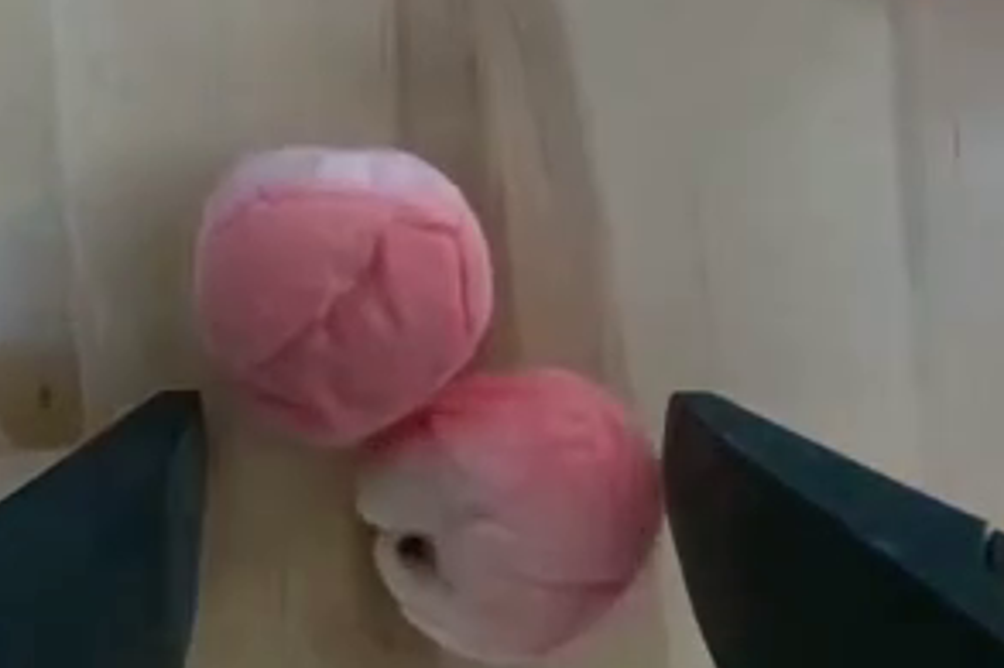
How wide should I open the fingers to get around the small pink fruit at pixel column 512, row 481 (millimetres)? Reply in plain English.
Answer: Close to 27 millimeters.
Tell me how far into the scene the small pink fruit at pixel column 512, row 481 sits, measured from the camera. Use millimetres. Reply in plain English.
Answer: 97 millimeters from the camera.
